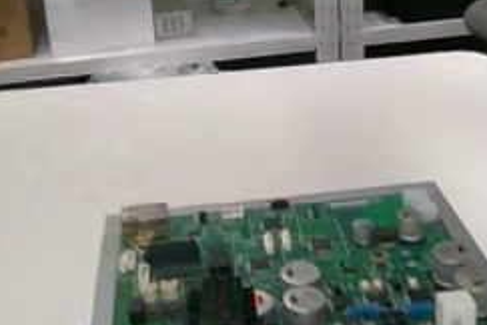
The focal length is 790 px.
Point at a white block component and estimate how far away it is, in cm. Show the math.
Pixel: (455, 321)
Endpoints: (435, 323), (475, 323)
Span in pixels = 475 - 435 = 40 px
True span: about 1.6 cm
Depth = focal length * true span / span in pixels = 790 * 1.6 / 40 = 31.6 cm
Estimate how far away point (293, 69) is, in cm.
111.6
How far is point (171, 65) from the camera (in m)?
2.811
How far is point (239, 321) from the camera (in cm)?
11.8
